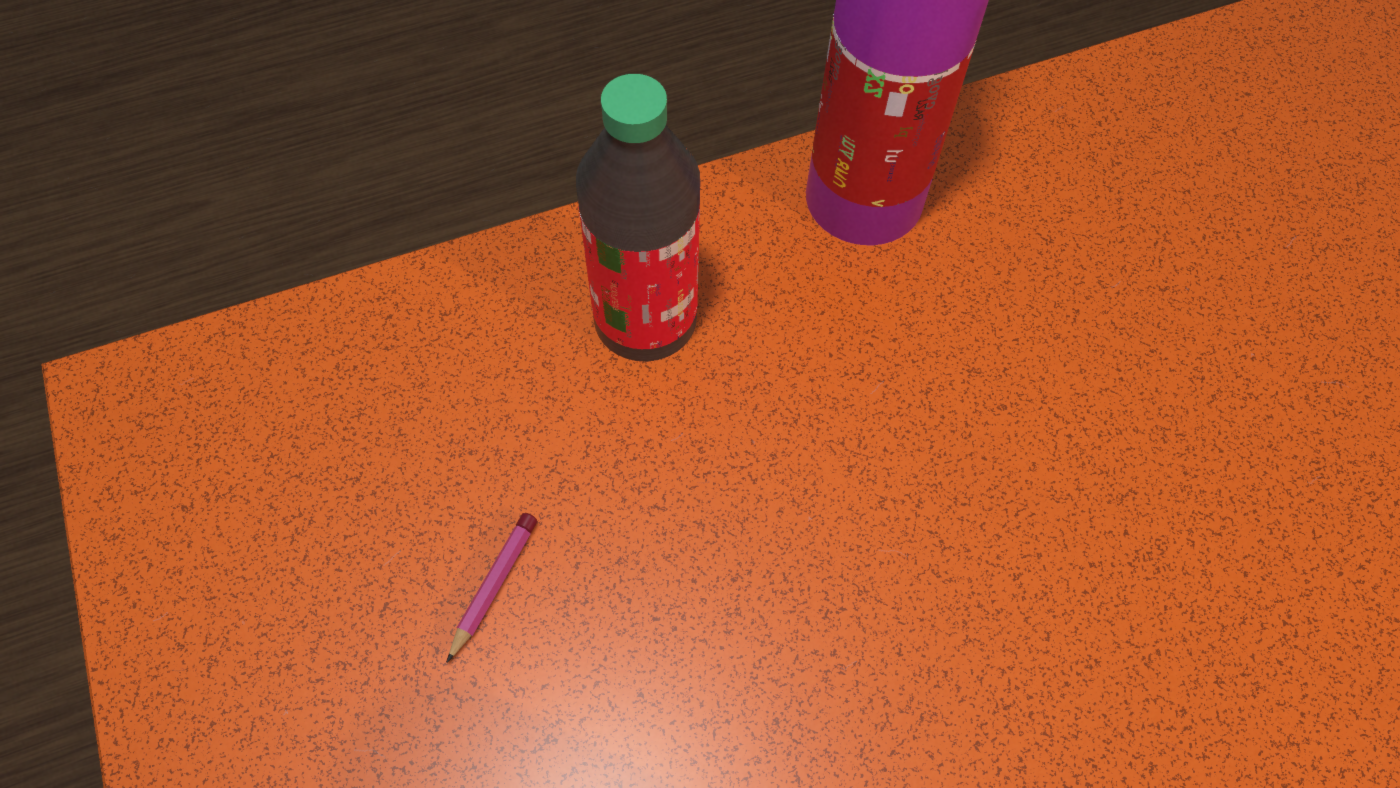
Q1. Farther one, the surface at (609, 113) or the pencil located at (492, 582)?
A1. The pencil located at (492, 582).

Q2. Farther one, the surface at (1095, 479) or the bottle located at (640, 224)?
A2. The surface at (1095, 479).

Q3. Farther one, the surface at (598, 214) or the surface at (611, 320)?
A3. The surface at (611, 320).

Q4. Farther one, the surface at (962, 159) or the surface at (222, 462)?
A4. The surface at (962, 159).

Q5. Depth of the surface at (810, 186) from the viewer?
A5. 70.9 cm.

Q6. If you stretched a string from the surface at (598, 214) straight to the surface at (222, 462), how long would it be?
A6. 26.6 cm.

Q7. What distance is there between the pencil located at (492, 582) and the bottle located at (640, 224)?
A7. 20.5 cm.

